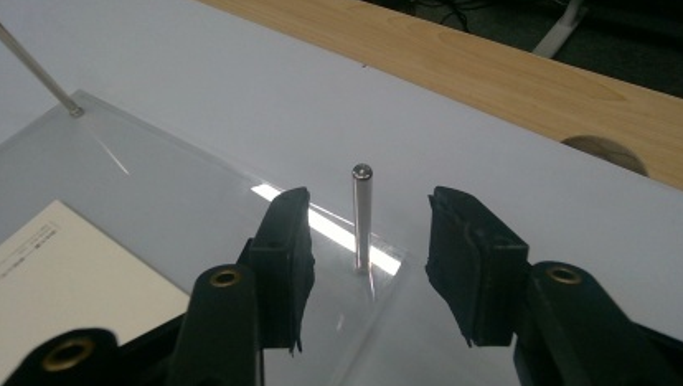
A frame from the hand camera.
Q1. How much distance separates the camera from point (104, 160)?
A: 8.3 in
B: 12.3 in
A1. A: 8.3 in

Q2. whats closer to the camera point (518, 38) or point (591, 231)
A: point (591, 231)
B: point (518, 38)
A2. A: point (591, 231)

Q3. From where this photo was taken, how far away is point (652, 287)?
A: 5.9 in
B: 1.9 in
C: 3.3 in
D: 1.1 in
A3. A: 5.9 in

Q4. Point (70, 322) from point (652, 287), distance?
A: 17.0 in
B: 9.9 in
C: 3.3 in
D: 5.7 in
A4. B: 9.9 in

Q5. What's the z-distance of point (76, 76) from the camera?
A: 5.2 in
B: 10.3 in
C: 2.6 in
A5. B: 10.3 in

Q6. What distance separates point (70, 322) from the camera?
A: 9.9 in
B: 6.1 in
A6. B: 6.1 in

